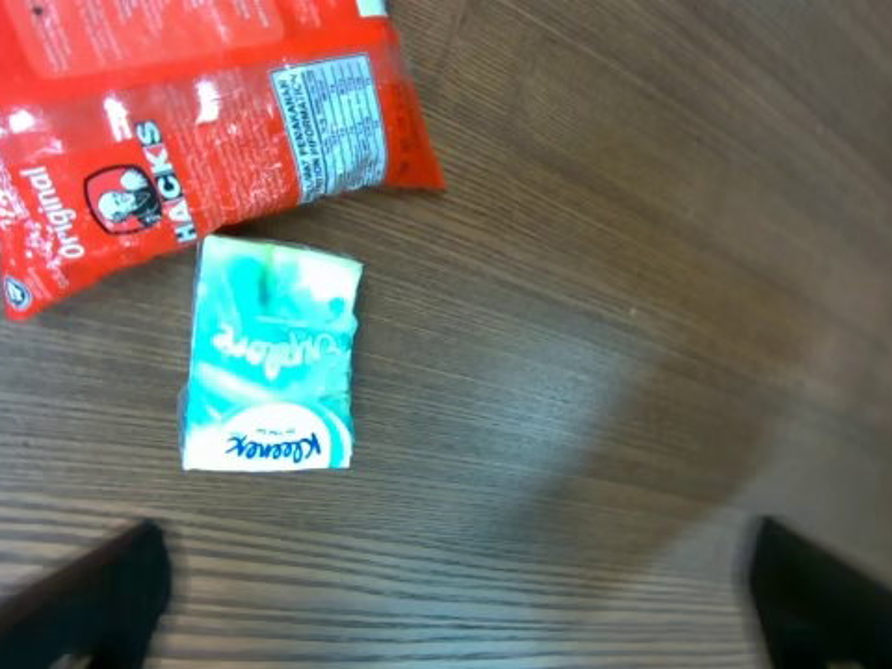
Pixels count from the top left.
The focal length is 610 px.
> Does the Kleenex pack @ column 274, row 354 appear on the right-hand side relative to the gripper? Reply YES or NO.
NO
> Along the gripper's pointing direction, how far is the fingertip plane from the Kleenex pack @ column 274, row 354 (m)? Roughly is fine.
0.10 metres
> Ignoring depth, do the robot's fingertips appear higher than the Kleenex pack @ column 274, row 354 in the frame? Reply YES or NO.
NO
